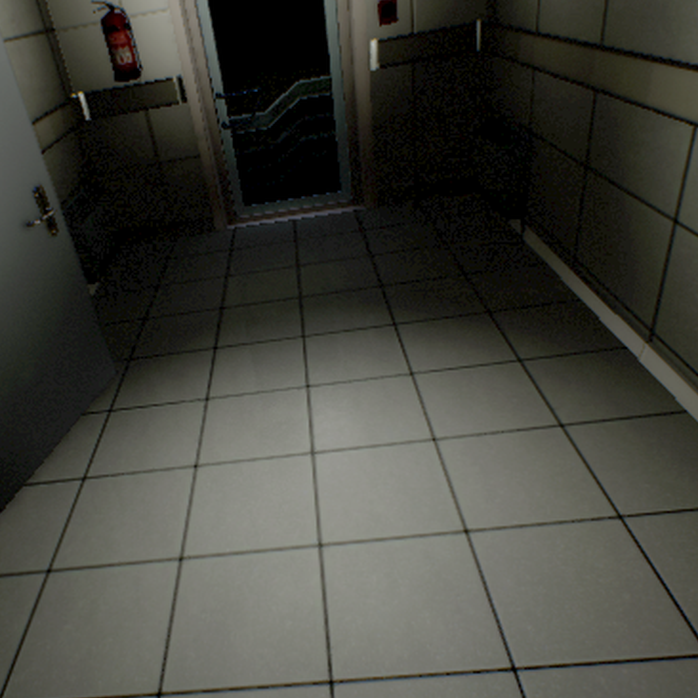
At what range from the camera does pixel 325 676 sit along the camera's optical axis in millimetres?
1698

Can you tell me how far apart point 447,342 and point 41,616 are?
7.30 ft

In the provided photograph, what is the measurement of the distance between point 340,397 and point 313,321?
0.79 m

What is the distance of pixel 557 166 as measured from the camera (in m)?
3.64

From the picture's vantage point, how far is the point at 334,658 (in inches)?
68.6

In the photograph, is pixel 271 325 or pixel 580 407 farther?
pixel 271 325

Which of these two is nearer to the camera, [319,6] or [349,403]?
[349,403]

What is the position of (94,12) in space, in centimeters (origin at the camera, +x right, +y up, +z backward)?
(-177, 230, -412)

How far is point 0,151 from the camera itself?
2.33 m

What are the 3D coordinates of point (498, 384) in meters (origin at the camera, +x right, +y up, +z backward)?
(0.65, -0.17, -2.87)

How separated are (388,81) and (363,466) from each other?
3.31 metres

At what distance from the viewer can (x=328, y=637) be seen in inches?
70.9

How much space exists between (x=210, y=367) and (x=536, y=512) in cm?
177

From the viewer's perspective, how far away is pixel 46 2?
413 centimetres

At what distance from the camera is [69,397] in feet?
9.02

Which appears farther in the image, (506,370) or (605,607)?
(506,370)

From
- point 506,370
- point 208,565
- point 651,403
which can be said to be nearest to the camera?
point 208,565

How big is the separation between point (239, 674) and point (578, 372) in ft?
6.45

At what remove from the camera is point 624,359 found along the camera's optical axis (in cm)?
296

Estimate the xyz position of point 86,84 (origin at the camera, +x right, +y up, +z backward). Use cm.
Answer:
(-197, 195, -441)

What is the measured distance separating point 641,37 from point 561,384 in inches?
55.8

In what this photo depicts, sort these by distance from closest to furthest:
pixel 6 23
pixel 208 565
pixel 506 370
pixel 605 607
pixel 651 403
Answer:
pixel 605 607 → pixel 208 565 → pixel 651 403 → pixel 506 370 → pixel 6 23

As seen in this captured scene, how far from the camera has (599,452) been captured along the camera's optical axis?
2439mm
